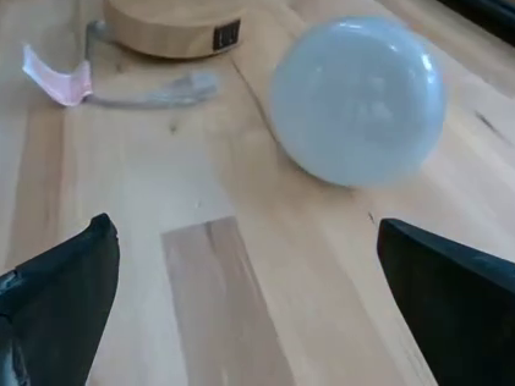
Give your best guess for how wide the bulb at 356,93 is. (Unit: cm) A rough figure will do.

About 9 cm

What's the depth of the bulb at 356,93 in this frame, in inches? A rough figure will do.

About 8 in

